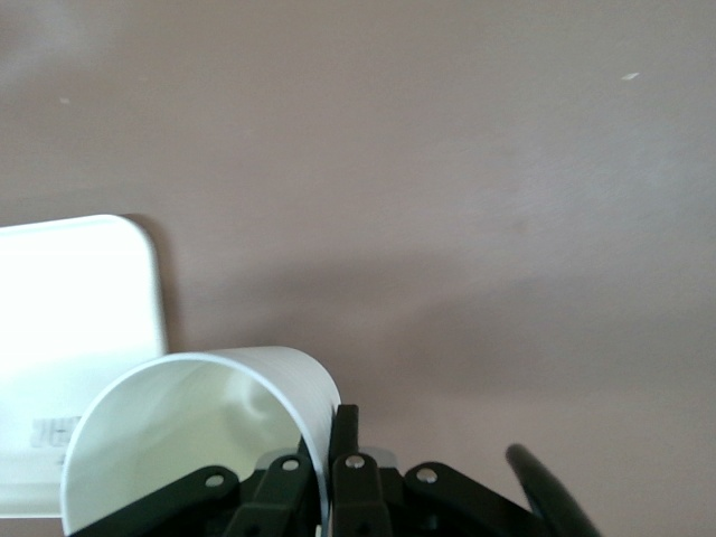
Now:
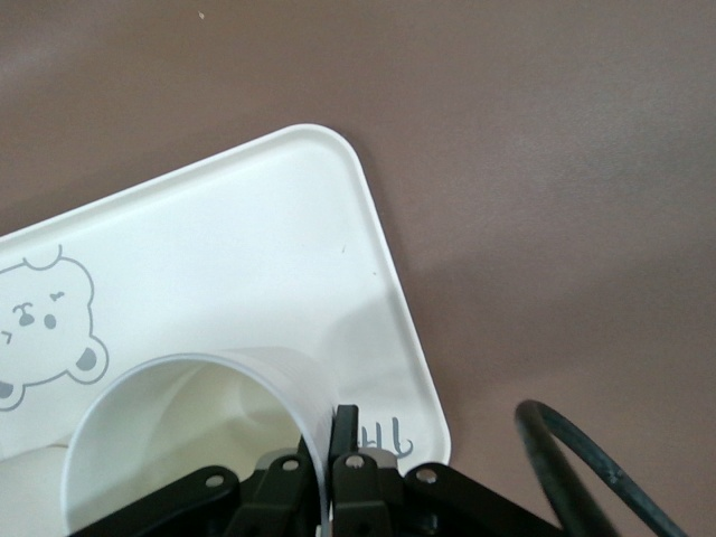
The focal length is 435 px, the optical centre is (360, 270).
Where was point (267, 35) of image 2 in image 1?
[109, 128]
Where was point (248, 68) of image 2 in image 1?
[90, 152]
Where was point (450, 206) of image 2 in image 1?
[219, 301]
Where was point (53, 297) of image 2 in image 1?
out of view
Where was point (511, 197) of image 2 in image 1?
[266, 306]
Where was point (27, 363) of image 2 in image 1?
out of view
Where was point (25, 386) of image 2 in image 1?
out of view
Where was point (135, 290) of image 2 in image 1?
out of view
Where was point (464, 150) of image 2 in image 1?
[238, 259]
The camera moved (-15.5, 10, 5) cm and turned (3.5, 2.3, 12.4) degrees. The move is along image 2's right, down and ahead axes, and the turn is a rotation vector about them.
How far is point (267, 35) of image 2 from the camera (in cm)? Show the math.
Same point in image 1: (109, 128)
Lens distortion: small
With the camera's turn undone = (109, 128) rotated by (-3.5, -2.3, -12.4) degrees = (67, 213)
Shift in x = 67 − 267 = -200 px
Pixels from centre = 67 − 360 = -293 px
Depth = (focal length × move right − pixels from centre × move ahead) / shift = (435 × (-15.5) − (-293) × 5) / (-200) = (-6742.5 − (-1465)) / (-200) = -5277.5 / (-200) = 26.4 cm
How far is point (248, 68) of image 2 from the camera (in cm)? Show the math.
Same point in image 1: (90, 152)
Lens distortion: small
With the camera's turn undone = (90, 152) rotated by (-3.5, -2.3, -12.4) degrees = (52, 240)
Shift in x = 52 − 248 = -196 px
Pixels from centre = 52 − 360 = -308 px
Depth = (focal length × move right − pixels from centre × move ahead) / shift = (435 × (-15.5) − (-308) × 5) / (-196) = (-6742.5 − (-1540)) / (-196) = -5202.5 / (-196) = 26.5 cm
